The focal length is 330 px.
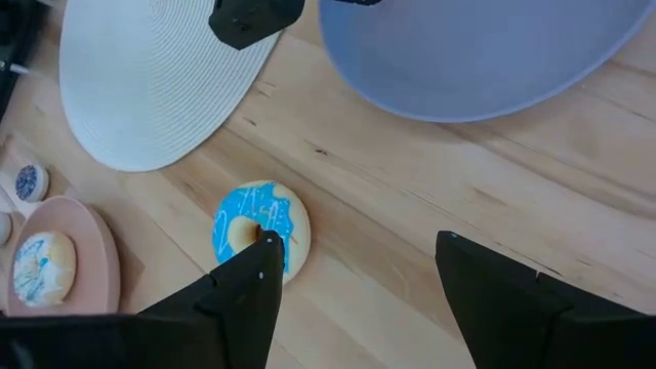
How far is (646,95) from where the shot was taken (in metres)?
0.18

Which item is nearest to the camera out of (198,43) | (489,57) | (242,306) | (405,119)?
(242,306)

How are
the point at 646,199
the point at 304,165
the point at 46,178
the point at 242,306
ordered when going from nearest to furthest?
the point at 242,306, the point at 646,199, the point at 304,165, the point at 46,178

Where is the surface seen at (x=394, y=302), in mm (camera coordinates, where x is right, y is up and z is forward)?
(45, -78, 224)

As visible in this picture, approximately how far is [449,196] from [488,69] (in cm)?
8.2

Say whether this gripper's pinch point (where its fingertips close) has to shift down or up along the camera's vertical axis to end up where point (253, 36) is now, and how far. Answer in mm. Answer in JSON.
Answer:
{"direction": "up", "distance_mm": 96}

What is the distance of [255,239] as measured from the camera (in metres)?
0.26

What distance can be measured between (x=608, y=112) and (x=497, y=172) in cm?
6.4

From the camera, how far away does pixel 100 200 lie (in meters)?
0.38

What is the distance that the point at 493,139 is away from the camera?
0.679 ft

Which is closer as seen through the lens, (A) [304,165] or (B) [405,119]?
(B) [405,119]

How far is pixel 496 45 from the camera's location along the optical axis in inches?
8.03

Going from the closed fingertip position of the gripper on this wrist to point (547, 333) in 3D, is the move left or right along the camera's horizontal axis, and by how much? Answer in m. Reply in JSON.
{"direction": "right", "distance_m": 0.029}

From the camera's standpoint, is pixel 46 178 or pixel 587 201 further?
pixel 46 178

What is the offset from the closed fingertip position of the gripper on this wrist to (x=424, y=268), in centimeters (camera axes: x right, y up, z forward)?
(5.4, -3.4, 10.8)

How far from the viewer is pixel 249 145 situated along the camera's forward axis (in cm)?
29.2

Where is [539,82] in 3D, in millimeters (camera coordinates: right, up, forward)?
(119, 59, 184)

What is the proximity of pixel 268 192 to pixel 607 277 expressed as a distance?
0.21 m

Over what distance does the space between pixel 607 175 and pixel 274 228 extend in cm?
20.3

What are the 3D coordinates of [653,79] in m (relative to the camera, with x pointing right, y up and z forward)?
(0.174, 0.058, 0.176)

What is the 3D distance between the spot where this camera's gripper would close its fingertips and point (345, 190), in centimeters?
14.0

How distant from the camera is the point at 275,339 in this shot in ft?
0.86

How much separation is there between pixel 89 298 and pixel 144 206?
0.410ft

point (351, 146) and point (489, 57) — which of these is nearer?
point (489, 57)

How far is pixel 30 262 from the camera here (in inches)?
14.21

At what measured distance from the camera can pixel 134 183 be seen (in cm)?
35.6

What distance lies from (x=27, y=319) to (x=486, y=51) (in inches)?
9.36
